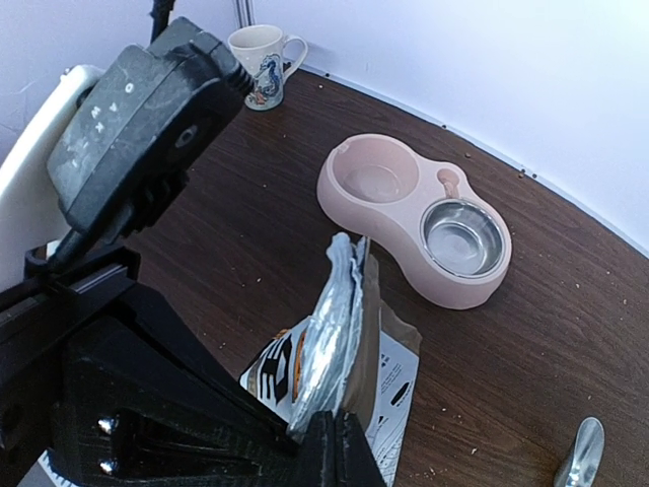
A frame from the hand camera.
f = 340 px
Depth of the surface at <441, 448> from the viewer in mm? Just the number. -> 335
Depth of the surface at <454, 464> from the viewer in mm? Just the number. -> 325
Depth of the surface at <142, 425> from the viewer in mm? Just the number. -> 91
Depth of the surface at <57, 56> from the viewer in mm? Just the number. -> 363
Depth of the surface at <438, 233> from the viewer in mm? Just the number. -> 450
